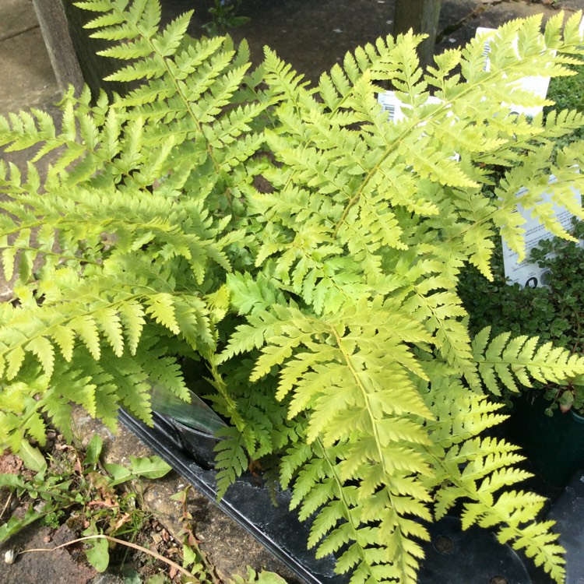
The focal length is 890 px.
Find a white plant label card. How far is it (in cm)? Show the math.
Location: (525, 82)
Opposite edges: (477, 28), (543, 108)
Apparent size = sqrt((543 - 477)^2 + (108 - 28)^2) = 104 px
True size ≈ 10.5 cm
Depth = focal length * true size / apparent size = 890 * 10.5 / 104 = 89.9 cm
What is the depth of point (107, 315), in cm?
63.0
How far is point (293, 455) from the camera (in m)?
0.685
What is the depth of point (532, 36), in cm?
67.6
